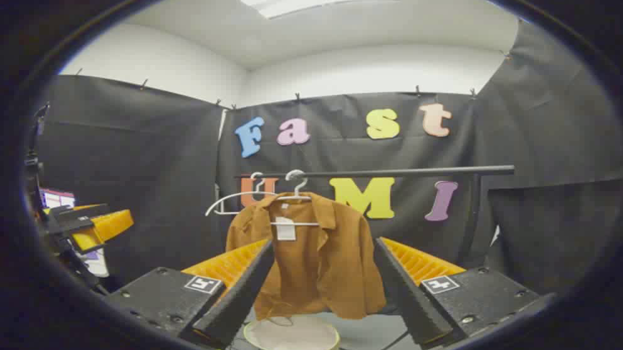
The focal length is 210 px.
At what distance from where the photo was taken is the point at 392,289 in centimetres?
9.7

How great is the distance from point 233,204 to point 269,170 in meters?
0.41

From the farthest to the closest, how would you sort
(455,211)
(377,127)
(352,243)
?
(377,127)
(455,211)
(352,243)

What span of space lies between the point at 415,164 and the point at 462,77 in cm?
105.1

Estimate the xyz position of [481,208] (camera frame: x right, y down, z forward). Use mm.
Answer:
(918, 207, 785)

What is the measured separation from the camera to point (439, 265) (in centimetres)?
8.7

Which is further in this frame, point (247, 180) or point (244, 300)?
point (247, 180)

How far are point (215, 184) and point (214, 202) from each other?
0.496 ft

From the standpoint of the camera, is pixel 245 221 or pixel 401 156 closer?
pixel 245 221

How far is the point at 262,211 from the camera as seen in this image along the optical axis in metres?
0.54

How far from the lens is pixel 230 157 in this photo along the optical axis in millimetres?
1376

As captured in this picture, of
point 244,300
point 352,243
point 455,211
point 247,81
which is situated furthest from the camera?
point 247,81

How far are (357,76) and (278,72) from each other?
0.74 metres

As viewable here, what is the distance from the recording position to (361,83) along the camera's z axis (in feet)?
4.45

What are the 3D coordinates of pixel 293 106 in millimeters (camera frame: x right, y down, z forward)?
(-124, -508, 1244)

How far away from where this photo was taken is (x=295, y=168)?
3.975ft

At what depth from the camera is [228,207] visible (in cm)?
139.2

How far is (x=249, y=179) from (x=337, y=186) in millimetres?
608

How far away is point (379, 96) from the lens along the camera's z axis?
109.5 centimetres

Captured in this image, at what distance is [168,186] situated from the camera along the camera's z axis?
3.391ft

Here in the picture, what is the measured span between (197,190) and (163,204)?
0.28 m

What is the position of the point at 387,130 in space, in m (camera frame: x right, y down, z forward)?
(0.435, -0.293, 1.060)
